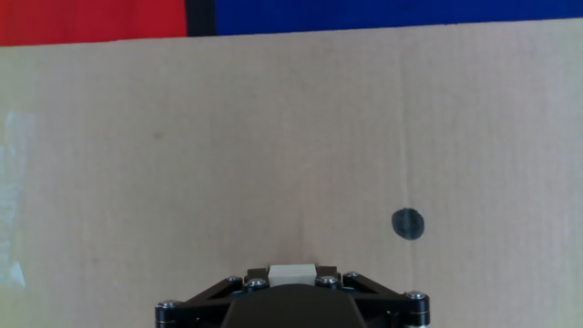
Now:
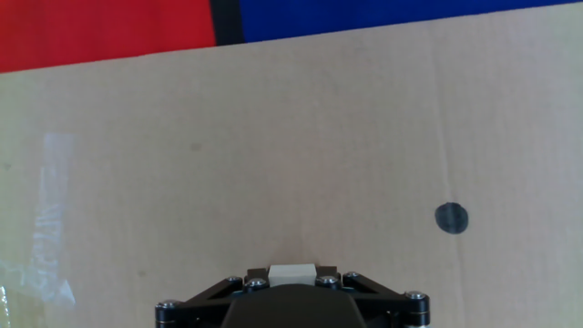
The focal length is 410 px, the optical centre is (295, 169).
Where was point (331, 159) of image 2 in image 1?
[294, 158]
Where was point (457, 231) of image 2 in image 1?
[413, 237]
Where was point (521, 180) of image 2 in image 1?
[478, 191]
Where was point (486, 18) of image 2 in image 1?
[454, 30]
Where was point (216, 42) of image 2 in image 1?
[188, 33]
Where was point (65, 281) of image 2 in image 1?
[16, 264]
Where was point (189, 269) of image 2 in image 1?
[144, 259]
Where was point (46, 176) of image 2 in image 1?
[5, 155]
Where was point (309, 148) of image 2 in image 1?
[273, 145]
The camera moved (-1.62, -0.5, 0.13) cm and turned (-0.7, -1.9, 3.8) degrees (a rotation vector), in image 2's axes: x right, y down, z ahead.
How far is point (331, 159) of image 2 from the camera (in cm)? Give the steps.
Same point in image 1: (294, 158)
Lens distortion: small
Without the rotation = (294, 158) rotated by (0.7, 1.9, -3.8) degrees = (307, 153)
Parallax in x = 307 − 331 = -24 px
Pixels from centre = 307 − 295 = 12 px
Depth = (focal length × move right − pixels from centre × move ahead) / parallax = (410 × (-1.62) − 12 × 0.13) / (-24) = (-664.2 − 1.56) / (-24) = -665.76 / (-24) = 27.7 cm
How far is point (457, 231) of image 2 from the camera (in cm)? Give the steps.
Same point in image 1: (413, 237)
Lens distortion: small
Without the rotation = (413, 237) rotated by (0.7, 1.9, -3.8) degrees = (432, 224)
Parallax in x = 432 − 457 = -25 px
Pixels from centre = 432 − 295 = 137 px
Depth = (focal length × move right − pixels from centre × move ahead) / parallax = (410 × (-1.62) − 137 × 0.13) / (-25) = (-664.2 − 17.81) / (-25) = -682.01 / (-25) = 27.3 cm
